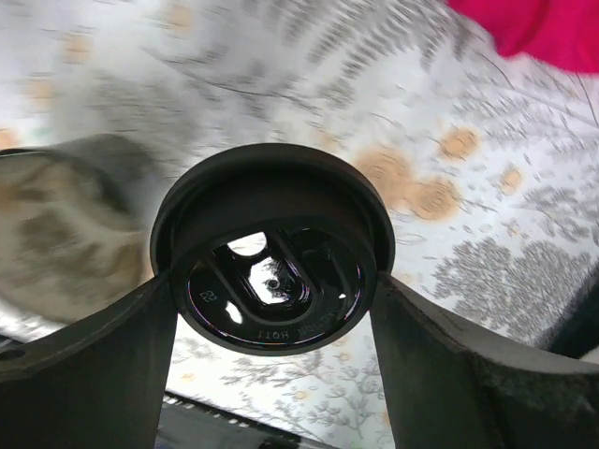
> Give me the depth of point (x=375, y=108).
It's 24.8cm away.
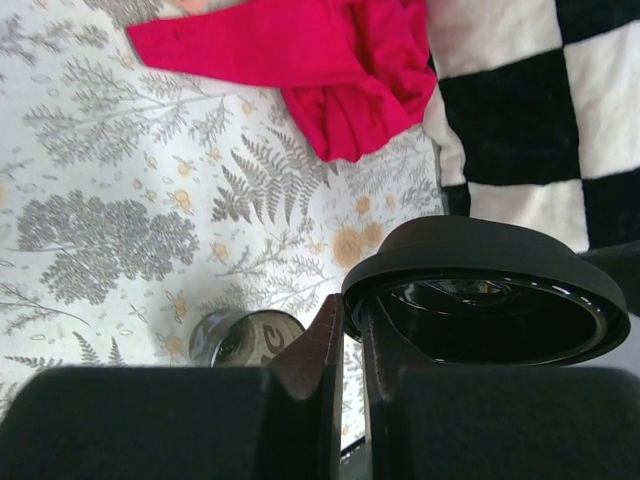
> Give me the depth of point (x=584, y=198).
It's 47.5cm away.
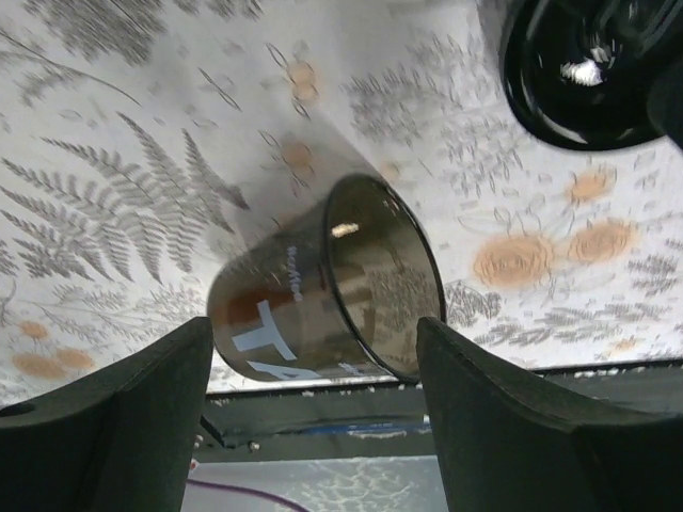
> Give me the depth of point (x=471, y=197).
It's 21.8cm away.
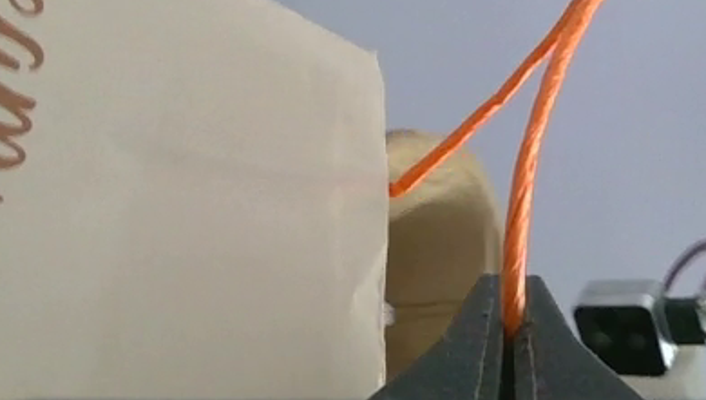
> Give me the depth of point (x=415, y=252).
It's 25.9cm away.
